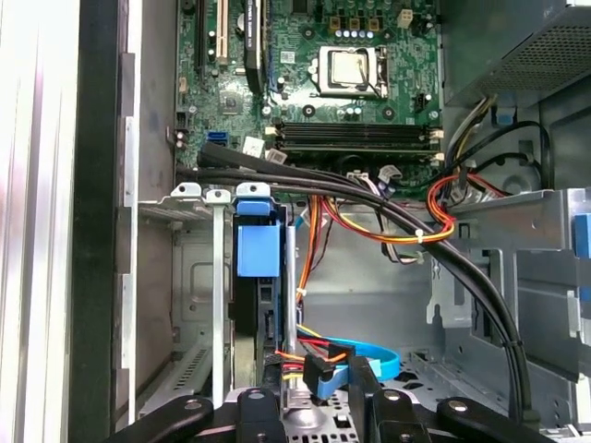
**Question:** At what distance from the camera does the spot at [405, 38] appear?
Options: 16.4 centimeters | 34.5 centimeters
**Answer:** 34.5 centimeters

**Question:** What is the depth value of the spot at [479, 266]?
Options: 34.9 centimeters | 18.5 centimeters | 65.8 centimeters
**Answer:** 34.9 centimeters

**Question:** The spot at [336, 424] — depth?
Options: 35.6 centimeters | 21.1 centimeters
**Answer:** 21.1 centimeters

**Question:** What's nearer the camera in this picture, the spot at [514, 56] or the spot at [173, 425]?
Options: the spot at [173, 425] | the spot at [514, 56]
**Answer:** the spot at [173, 425]

